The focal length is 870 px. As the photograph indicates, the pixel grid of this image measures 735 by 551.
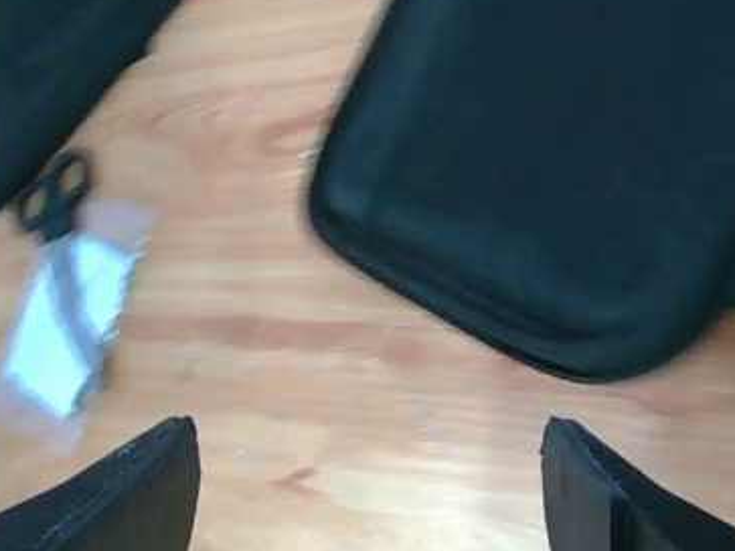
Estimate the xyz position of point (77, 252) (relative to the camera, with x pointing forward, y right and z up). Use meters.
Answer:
(0.482, -0.157, 0.012)

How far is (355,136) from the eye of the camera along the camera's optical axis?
368 millimetres

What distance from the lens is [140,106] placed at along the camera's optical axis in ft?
1.579

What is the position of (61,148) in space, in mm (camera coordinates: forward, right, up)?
(513, -176, 72)

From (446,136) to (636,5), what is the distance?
8.0cm

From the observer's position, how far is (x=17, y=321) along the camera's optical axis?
50.6cm

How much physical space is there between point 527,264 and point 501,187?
0.111ft

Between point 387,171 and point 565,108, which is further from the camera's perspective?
point 387,171

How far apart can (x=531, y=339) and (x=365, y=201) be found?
0.393ft

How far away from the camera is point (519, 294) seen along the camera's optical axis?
25.3 centimetres

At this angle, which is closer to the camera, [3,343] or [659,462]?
[659,462]

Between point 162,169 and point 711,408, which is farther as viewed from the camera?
point 162,169

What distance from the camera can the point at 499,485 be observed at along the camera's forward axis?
1.060ft

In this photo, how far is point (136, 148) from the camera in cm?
47.7

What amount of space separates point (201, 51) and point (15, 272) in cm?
17.4

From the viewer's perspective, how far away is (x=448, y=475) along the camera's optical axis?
335mm

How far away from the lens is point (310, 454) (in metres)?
0.374

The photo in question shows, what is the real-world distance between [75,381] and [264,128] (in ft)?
0.545

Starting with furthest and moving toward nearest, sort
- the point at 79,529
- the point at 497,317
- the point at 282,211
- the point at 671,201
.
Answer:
the point at 282,211
the point at 497,317
the point at 671,201
the point at 79,529

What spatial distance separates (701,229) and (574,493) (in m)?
0.113

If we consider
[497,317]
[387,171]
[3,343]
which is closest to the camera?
[497,317]

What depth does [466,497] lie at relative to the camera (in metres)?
0.329

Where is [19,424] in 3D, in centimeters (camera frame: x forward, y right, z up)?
(48.6, -19.3, -8.3)
